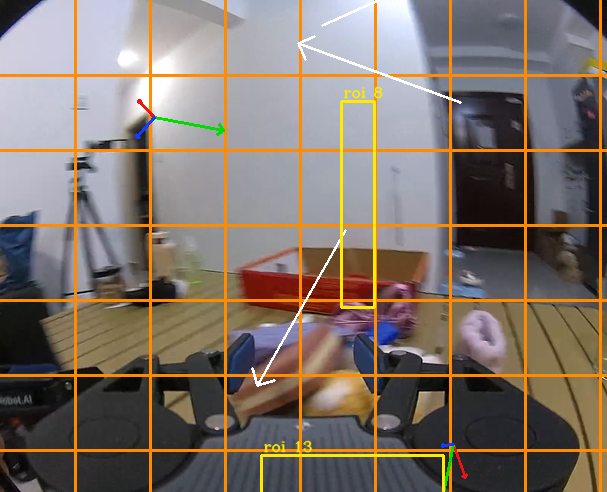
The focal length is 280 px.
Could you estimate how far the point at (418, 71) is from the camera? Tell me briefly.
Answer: I'd estimate 4.0 feet.
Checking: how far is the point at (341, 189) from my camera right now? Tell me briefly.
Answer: About 5.5 feet from the camera.
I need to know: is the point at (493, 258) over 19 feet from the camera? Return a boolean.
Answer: false
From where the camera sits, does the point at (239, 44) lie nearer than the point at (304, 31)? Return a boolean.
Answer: false
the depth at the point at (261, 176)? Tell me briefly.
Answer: The depth is 6.5 feet.
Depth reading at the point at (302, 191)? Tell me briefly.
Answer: Approximately 6.0 feet.
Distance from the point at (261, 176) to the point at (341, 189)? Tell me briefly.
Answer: ~2.1 feet
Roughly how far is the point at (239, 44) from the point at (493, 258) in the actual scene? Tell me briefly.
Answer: Close to 11.4 feet.
